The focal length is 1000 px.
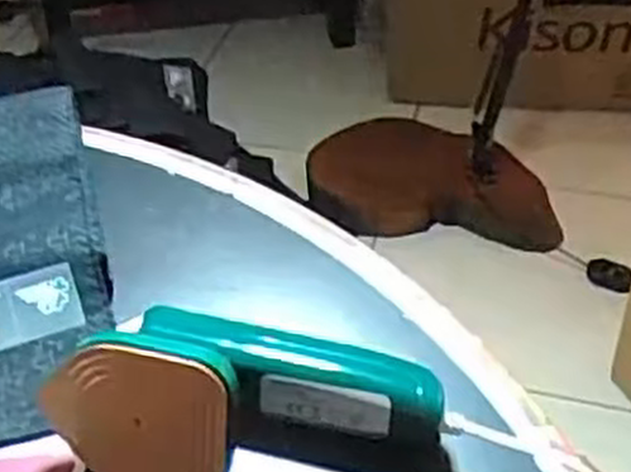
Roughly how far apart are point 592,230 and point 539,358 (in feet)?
0.630

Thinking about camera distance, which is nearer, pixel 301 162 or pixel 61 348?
pixel 61 348

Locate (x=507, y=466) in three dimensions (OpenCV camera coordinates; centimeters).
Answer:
(9.5, 11.4, 50.8)

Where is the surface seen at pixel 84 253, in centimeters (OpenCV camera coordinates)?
(-13.4, 1.0, 57.8)

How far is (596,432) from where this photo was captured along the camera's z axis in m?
1.191

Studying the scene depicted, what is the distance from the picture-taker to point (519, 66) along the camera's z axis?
1.557 m

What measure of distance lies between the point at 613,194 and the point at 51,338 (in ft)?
3.515

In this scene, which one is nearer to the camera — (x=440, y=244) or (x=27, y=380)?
(x=27, y=380)

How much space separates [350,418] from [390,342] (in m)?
0.103

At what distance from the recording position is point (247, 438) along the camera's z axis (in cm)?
51.1

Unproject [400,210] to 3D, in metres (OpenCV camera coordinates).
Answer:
(0.120, -0.036, 1.426)

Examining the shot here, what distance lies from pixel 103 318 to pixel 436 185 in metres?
0.915

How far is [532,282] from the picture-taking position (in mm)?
1381

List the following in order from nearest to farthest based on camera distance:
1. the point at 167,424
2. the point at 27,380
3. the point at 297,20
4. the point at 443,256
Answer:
the point at 167,424
the point at 27,380
the point at 443,256
the point at 297,20

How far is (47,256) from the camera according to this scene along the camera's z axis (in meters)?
0.575

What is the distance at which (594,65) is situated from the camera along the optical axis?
155.7 centimetres

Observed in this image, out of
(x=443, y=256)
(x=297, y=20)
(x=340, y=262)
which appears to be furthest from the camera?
(x=297, y=20)

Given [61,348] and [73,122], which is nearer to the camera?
[61,348]

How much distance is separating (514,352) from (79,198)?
2.889 feet

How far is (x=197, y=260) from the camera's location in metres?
0.632

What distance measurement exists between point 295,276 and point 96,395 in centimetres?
17.5

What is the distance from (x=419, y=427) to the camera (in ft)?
1.636

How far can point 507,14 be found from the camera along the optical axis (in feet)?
4.844
